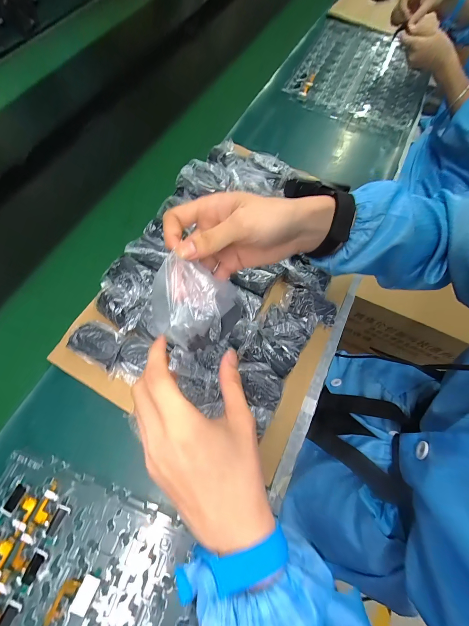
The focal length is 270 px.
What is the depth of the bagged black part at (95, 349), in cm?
37.1
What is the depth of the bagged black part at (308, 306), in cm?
40.6
